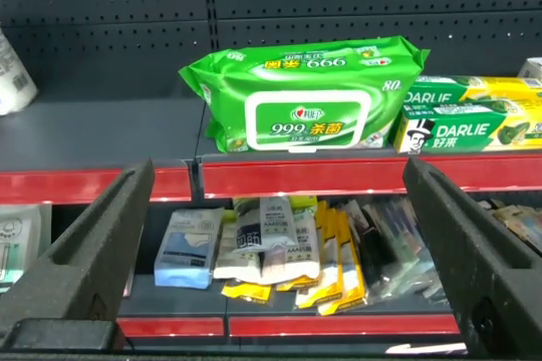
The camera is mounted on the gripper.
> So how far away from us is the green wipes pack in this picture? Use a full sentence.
In camera coordinates, the green wipes pack has a depth of 31.0 centimetres.
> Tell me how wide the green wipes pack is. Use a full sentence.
The estimated width of the green wipes pack is 11.4 centimetres.
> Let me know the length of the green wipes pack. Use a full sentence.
Lengthwise, the green wipes pack comes in at around 20.0 centimetres.
